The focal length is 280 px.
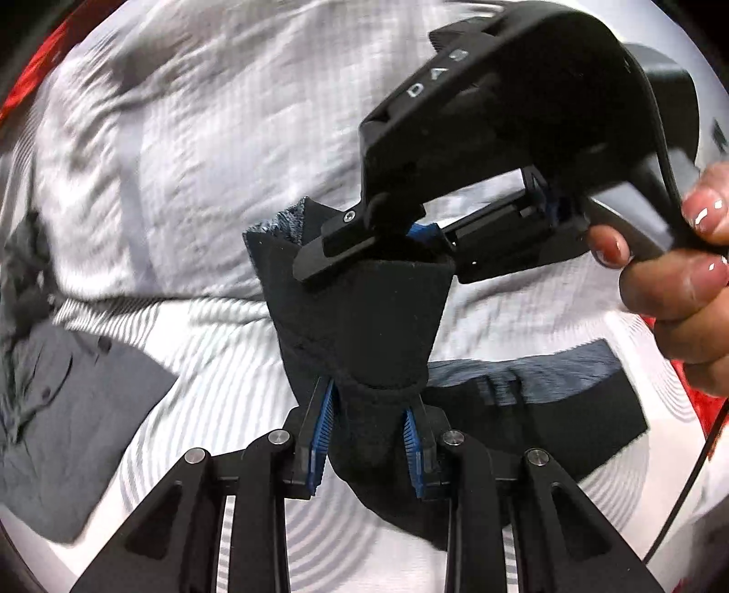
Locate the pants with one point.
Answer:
(566, 402)

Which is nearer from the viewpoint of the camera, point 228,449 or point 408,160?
point 408,160

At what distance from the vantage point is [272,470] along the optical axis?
0.064 meters

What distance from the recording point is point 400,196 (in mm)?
85

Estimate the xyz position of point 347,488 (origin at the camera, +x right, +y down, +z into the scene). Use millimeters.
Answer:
(-20, 181, 247)

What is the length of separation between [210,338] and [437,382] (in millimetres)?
297

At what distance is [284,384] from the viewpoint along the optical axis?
0.314 metres

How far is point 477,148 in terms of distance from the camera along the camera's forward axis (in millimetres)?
70

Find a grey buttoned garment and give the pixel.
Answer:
[60, 410]

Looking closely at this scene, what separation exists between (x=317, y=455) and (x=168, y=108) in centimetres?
40.8

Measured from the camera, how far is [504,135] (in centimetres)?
6.4

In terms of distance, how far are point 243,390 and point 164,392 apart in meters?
0.108

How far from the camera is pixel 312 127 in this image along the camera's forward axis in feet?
0.852

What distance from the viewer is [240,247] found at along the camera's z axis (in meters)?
0.312

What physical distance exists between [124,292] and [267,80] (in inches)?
14.14

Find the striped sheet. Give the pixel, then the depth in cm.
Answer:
[204, 345], 32.9 cm

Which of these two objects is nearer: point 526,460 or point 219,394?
point 526,460

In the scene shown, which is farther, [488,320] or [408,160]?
[488,320]

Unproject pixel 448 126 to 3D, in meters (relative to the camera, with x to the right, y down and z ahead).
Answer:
(0.023, -0.051, 0.064)

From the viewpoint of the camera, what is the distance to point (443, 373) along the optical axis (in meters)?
0.324
